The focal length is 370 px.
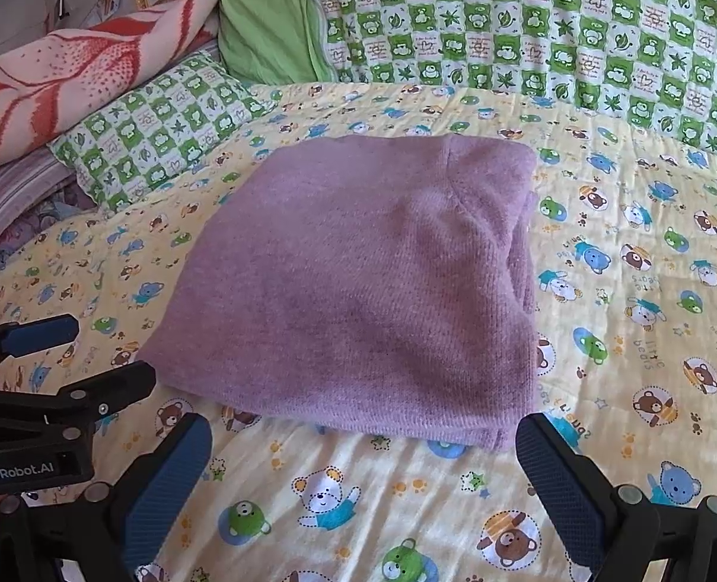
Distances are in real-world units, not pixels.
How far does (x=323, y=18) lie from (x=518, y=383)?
0.60 metres

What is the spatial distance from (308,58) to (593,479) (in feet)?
2.17

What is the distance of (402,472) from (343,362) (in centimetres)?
6.6

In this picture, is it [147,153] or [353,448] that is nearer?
[353,448]

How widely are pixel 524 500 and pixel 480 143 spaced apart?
0.835ft

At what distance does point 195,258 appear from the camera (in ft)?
0.75

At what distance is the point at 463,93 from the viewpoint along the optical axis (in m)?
0.44

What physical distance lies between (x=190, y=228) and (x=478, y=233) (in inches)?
12.72

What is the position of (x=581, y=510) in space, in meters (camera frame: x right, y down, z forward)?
(0.051, 0.049, 0.060)

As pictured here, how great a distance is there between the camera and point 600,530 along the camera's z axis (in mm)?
52

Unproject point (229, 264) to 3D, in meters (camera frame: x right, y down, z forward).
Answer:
(-0.078, -0.017, 0.211)

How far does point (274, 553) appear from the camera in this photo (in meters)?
0.14

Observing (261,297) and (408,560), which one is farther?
(261,297)

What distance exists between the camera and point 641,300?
218 mm

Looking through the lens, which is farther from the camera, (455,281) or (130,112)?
(130,112)

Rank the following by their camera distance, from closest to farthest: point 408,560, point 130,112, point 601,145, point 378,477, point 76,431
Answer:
1. point 76,431
2. point 408,560
3. point 378,477
4. point 601,145
5. point 130,112

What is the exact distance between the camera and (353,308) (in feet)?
0.54

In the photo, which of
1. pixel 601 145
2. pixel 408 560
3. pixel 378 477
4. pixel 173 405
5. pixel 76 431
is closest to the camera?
pixel 76 431

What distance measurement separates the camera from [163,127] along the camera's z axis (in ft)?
1.56

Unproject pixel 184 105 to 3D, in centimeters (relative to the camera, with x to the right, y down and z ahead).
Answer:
(-28.1, -30.4, 49.1)

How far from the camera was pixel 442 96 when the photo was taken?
446 mm

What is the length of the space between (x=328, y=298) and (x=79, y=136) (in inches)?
21.23

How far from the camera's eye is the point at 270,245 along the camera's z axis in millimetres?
210
